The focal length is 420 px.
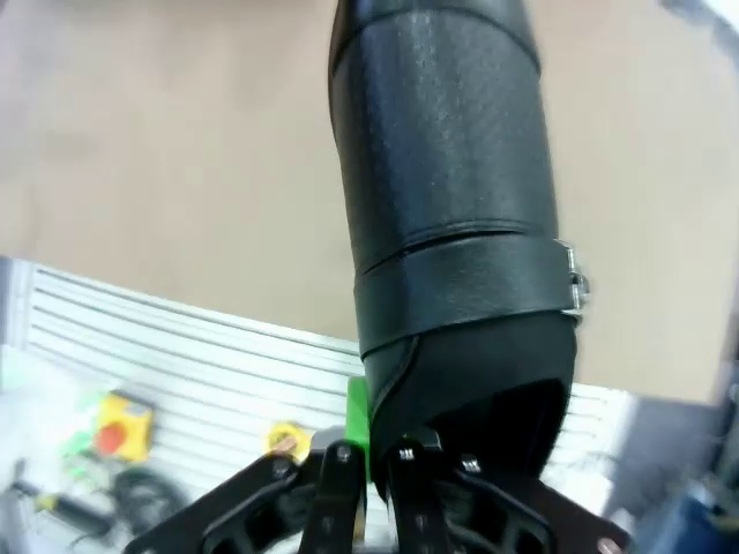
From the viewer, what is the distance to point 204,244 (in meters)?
0.402

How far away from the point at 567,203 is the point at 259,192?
13.18 inches

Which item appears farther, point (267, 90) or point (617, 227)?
point (617, 227)

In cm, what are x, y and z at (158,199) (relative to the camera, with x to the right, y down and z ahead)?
(-21.9, -8.8, 39.3)

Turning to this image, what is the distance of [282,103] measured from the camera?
1.303 feet

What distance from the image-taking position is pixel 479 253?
93mm

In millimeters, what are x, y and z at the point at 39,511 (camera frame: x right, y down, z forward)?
(-610, 423, 513)

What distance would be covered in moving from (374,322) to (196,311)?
49.3 cm

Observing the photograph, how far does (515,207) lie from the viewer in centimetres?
9.7

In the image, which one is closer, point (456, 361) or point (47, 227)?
point (456, 361)

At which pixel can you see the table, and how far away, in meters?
(151, 151), 0.387 meters

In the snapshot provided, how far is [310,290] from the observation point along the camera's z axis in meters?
0.416

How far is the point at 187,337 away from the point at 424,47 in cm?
53.6

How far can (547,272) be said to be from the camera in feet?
0.310

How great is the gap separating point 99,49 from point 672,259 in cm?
76.4

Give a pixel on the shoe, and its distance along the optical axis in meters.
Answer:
(445, 196), 0.097 meters

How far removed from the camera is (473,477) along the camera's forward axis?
0.094m

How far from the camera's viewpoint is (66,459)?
1.518 feet

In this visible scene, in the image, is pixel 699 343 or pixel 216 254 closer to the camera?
pixel 216 254
